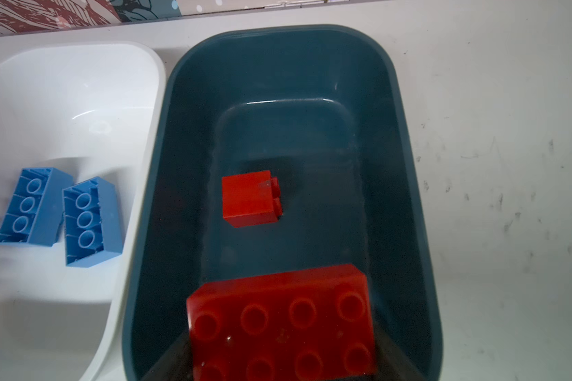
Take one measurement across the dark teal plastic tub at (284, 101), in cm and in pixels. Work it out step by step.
Physical size ≈ 16.4 cm
Edge pixels: (144, 207), (420, 204)
Size in pixels = √((420 - 144)² + (207 - 204)²) = 276 px
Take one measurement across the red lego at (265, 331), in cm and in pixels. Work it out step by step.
Physical size ≈ 5.6 cm
Edge pixels: (191, 341), (370, 317)
Size in pixels = √((370 - 191)² + (341 - 317)²) = 181 px
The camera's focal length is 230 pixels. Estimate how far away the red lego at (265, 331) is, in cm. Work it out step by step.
Distance = focal length · physical size / size in pixels = 230 · 5.6 / 181 = 7.1 cm
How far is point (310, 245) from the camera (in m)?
0.190
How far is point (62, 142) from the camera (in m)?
0.233
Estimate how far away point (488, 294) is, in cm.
17.3
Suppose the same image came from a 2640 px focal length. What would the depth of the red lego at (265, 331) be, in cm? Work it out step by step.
Distance = focal length · physical size / size in pixels = 2640 · 5.6 / 181 = 81.7 cm
